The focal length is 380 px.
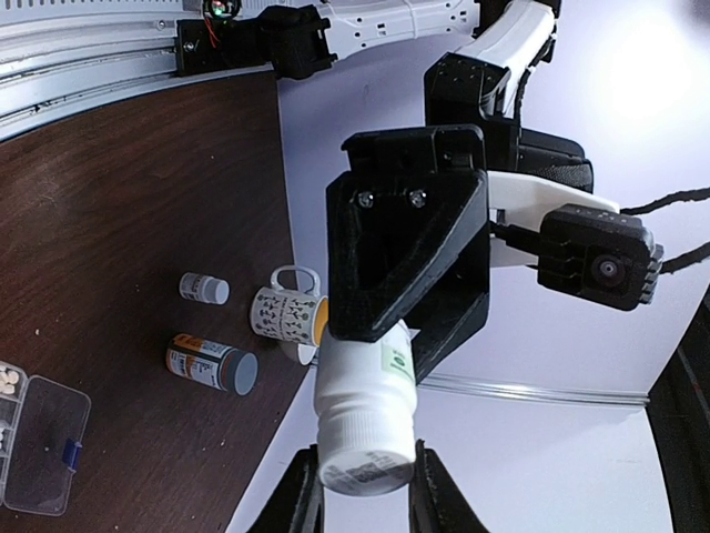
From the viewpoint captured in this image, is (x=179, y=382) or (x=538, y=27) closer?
(x=538, y=27)

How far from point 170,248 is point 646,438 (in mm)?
1114

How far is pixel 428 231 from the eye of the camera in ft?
0.41

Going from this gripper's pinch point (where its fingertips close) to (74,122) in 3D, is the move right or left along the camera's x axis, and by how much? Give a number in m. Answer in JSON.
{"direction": "left", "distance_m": 0.251}

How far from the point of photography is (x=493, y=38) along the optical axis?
29.0 cm

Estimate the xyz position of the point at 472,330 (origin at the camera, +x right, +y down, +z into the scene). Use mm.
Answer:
(48, 29, 157)

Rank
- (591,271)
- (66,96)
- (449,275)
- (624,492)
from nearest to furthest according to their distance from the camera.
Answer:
1. (591,271)
2. (449,275)
3. (66,96)
4. (624,492)

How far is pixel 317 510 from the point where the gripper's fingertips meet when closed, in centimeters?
2.4

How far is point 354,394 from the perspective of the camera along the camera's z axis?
92 millimetres

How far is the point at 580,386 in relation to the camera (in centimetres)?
82.1

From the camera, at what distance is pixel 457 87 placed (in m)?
0.24

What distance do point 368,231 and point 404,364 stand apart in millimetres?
64

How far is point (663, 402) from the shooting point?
2.11 m

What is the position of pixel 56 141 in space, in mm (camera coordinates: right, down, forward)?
(-255, -102, 232)

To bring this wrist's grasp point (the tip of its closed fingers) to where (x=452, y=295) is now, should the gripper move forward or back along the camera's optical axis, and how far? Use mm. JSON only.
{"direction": "forward", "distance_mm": 68}

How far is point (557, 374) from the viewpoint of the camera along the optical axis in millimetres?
823

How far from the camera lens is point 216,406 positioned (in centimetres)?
53.2

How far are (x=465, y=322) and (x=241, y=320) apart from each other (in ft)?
1.66

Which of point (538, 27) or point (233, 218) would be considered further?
point (233, 218)

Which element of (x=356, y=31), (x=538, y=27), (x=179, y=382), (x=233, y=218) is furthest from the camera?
(x=233, y=218)

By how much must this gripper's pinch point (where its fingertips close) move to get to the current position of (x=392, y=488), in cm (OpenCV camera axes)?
(0.5, -0.6, -2.1)

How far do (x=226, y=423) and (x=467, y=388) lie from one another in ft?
1.96

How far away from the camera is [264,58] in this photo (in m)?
0.41

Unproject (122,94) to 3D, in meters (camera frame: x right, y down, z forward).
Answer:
(-0.232, -0.164, 0.292)

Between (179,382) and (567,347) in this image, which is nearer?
(179,382)

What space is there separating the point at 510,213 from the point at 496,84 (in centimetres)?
13.9

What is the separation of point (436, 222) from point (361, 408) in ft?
0.22
